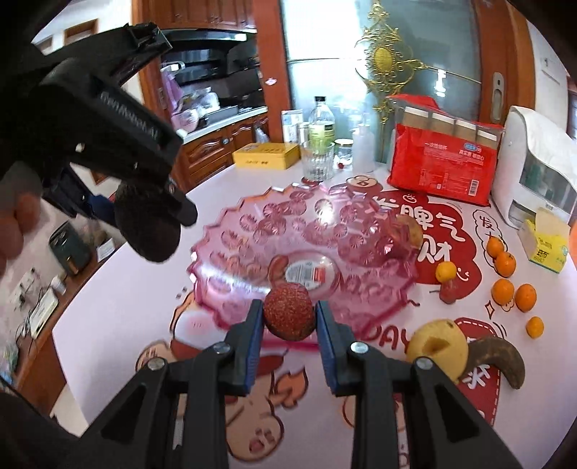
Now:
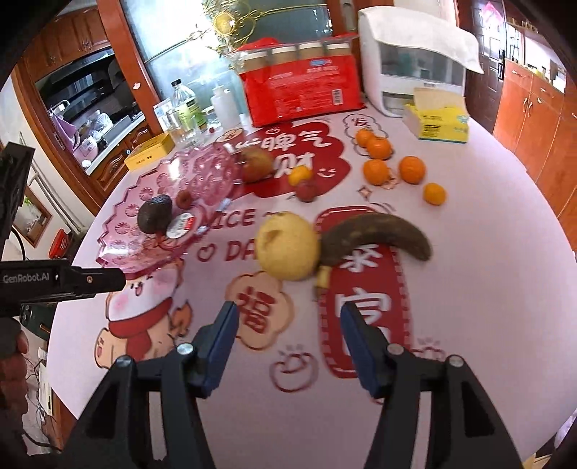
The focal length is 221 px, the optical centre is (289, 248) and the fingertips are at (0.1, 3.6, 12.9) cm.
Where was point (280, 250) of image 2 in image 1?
[444, 362]
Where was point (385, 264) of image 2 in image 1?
[490, 385]
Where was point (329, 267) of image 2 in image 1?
[458, 381]
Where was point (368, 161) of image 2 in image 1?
[500, 279]
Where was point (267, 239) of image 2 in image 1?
[432, 344]
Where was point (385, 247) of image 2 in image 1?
[494, 370]
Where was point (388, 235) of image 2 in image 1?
[503, 362]
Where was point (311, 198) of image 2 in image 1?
[452, 301]
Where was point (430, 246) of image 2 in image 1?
[524, 377]
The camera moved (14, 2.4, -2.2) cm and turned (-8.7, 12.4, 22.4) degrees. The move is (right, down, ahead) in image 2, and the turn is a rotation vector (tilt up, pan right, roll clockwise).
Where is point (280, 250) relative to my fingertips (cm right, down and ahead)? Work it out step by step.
Same point in image 1: (444, 362)
Lens distortion: too large to triangulate
Depth ≈ 20.6 cm
Right of the camera = (x − centre x) × depth / focal length = (280 − 289) × 20.6 / 221 = -0.8 cm
Down from the camera = (y − centre y) × depth / focal length = (250 − 248) × 20.6 / 221 = 0.2 cm
From the fingertips = (right, down, depth) − fingertips = (-0.8, 0.2, 20.6) − (0.1, 3.6, 12.9) = (-0.9, -3.4, 7.7) cm
Between the fingers? no
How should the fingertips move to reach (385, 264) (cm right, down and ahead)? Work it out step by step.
Same point in image 1: (490, 385)
Lens distortion: too large to triangulate
Depth ≈ 23.1 cm
Right of the camera ≈ 10.8 cm
Down from the camera ≈ 1.8 cm
From the fingertips = (right, down, depth) − fingertips = (10.8, 1.8, 23.1) − (0.1, 3.6, 12.9) = (10.7, -1.8, 10.2) cm
Between the fingers? no
